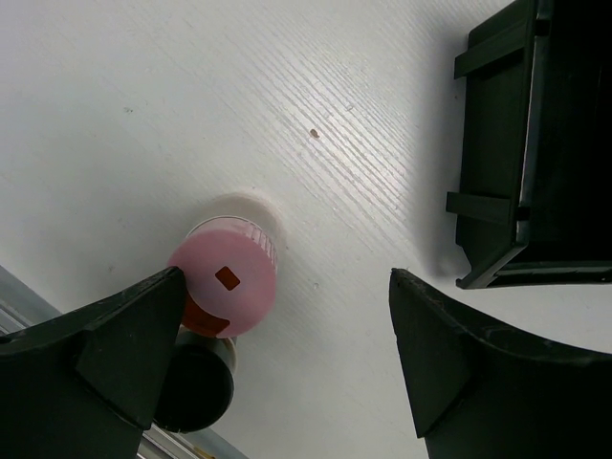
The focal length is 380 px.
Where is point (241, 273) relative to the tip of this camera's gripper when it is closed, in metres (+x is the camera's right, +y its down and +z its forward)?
(-0.019, 0.000, 0.009)

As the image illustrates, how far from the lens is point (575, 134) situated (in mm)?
268

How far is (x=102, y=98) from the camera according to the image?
23.5cm

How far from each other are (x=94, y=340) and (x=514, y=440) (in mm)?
88

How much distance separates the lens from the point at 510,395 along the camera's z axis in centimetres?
6.2

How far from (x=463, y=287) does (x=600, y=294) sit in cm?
13.7

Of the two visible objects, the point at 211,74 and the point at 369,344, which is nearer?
the point at 211,74

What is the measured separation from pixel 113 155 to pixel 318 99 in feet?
0.455

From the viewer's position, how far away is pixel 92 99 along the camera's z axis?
235 millimetres

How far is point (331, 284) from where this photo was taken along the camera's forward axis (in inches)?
10.59

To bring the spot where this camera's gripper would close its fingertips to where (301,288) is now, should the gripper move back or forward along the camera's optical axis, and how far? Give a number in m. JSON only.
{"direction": "forward", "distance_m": 0.118}

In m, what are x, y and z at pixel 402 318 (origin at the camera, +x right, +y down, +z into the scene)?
(0.035, 0.029, 0.129)

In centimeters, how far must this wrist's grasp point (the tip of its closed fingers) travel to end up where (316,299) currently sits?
12.6

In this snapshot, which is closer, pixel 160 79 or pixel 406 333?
pixel 406 333

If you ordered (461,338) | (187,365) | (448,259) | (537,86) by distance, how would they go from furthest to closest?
(448,259) > (537,86) > (187,365) > (461,338)

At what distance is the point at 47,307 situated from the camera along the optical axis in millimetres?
256

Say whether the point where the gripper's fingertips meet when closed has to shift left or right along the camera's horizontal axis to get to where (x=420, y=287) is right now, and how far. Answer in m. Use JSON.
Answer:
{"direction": "right", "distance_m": 0.043}

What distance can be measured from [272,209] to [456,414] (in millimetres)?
190

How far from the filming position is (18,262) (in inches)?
9.69

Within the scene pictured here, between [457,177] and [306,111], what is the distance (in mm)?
116

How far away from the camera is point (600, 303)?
0.293 metres

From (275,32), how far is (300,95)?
0.042 meters

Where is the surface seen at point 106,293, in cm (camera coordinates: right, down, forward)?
(-13.1, 4.1, 25.5)

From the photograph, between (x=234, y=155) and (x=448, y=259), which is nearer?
(x=234, y=155)

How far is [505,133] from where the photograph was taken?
0.670ft

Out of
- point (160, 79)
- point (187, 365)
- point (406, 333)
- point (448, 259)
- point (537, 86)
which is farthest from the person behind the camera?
point (448, 259)

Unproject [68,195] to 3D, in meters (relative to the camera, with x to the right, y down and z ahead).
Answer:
(-0.150, -0.025, 0.242)
